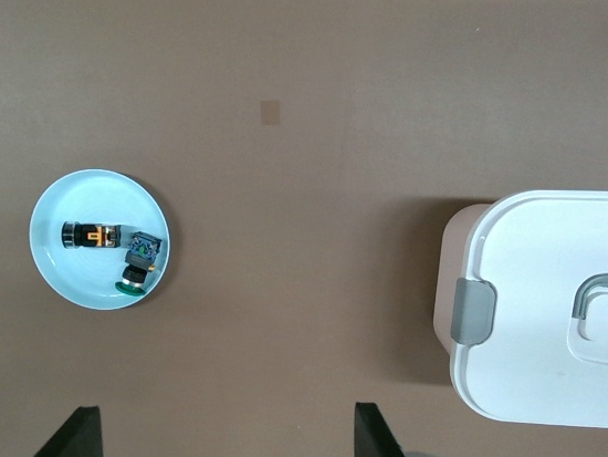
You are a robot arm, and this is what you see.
1. how far forward must the claw go to be level with the white lidded box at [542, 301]
In mm, please.
Roughly 244 mm ahead of the tips.
2. Please tell me how far I should go up or down in the gripper's frame to center on the orange switch. In mm, please.
Go 49 mm up.
3. What is the depth value of the orange switch (mm)?
It's about 530 mm away.
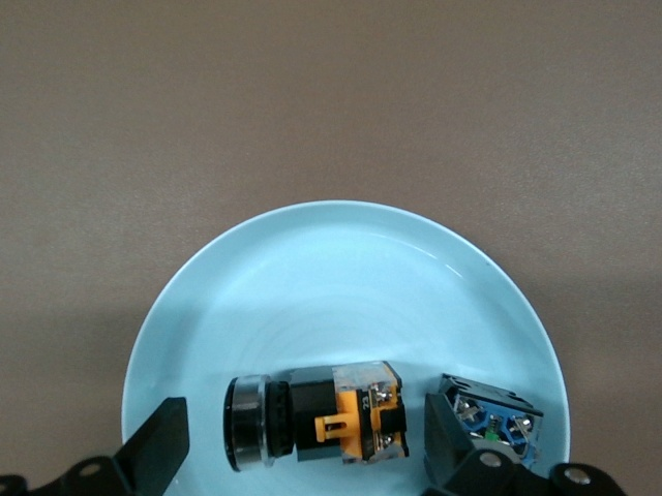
4. how far forward must the claw go to be level with the light blue plate at [341, 269]
In mm, please.
Roughly 21 mm ahead of the tips.
5. Please tell me how far I should go up or down in the gripper's frame to center on the light blue plate at [341, 269]. In mm, please.
Go 53 mm up.
6. What is the depth value of the orange switch at [321, 415] (mm)?
It's about 145 mm away.
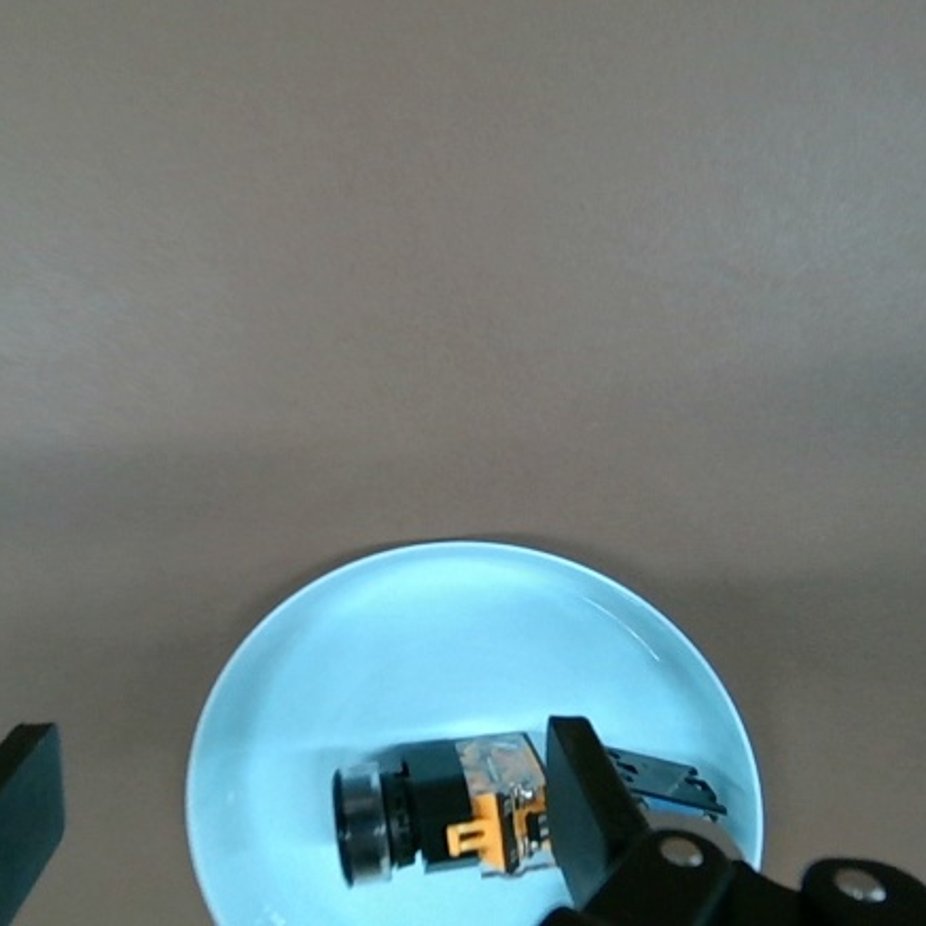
7. how far forward must the claw go to be level with the blue plate at [460, 632]
In mm, please.
Roughly 105 mm ahead of the tips.
8. Please tell me how far I should go up or down in the gripper's frame to center on the switch at [448, 825]. In mm, please.
Go 61 mm down.
9. What is the depth value of the switch at [448, 825] (mm)?
It's about 240 mm away.
